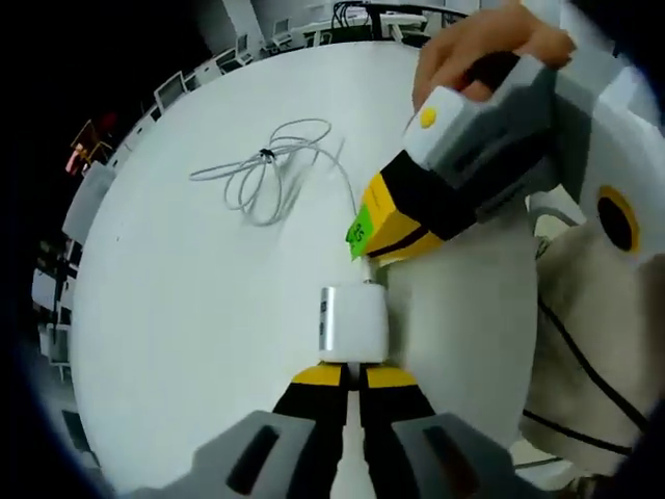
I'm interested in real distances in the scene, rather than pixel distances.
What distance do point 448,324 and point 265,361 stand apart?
12.8cm

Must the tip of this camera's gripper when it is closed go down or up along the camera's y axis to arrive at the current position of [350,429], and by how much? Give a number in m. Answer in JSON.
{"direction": "down", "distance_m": 0.062}

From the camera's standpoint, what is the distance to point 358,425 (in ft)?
0.361

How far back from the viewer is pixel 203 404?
12.6cm

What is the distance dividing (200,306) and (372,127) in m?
0.251

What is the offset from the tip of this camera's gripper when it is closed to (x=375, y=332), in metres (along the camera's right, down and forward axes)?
(0.016, -0.014, -0.023)

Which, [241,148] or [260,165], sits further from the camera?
[241,148]

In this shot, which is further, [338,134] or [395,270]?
[338,134]

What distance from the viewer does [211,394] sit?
130 mm

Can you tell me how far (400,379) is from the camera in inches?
3.30

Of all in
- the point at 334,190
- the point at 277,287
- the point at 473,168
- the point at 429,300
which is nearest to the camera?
the point at 473,168

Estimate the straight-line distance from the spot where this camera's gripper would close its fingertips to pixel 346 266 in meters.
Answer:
0.052

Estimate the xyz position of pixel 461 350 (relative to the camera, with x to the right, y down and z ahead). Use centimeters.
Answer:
(7.2, 6.0, 11.7)

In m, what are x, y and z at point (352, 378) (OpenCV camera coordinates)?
(0.002, 0.061, 0.097)

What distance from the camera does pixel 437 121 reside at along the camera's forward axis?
66mm

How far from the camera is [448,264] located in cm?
14.1

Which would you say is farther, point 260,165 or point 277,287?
point 260,165

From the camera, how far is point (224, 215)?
196 mm

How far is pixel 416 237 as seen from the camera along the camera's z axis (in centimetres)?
11.7

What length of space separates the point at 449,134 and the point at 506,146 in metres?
0.028

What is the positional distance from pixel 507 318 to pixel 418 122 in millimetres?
134

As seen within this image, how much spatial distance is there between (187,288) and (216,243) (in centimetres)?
5.5

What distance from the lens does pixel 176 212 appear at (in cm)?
22.1

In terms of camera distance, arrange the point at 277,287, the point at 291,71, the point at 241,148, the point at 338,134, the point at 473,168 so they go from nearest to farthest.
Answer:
1. the point at 473,168
2. the point at 277,287
3. the point at 338,134
4. the point at 241,148
5. the point at 291,71

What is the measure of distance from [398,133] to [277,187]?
0.135 metres

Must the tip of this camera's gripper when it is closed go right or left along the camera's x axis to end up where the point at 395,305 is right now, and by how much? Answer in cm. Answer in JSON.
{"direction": "right", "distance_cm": 3.3}

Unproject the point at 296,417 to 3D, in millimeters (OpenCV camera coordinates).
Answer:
(-17, 53, 57)
